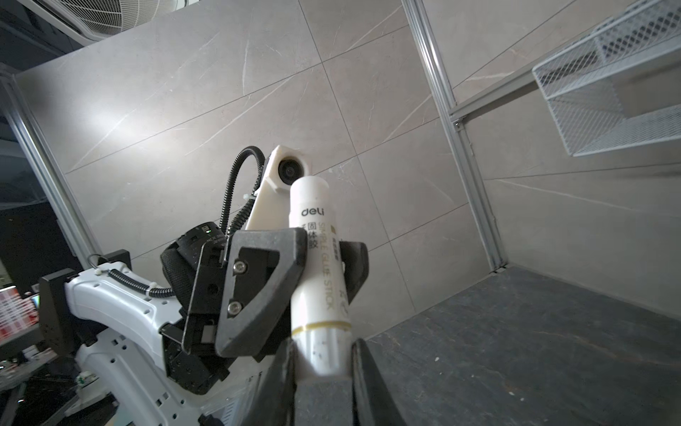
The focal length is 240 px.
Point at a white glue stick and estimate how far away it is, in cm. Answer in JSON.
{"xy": [320, 318], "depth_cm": 8.9}
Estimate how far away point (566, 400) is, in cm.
33.1
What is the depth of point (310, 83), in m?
0.666
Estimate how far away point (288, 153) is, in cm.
18.6
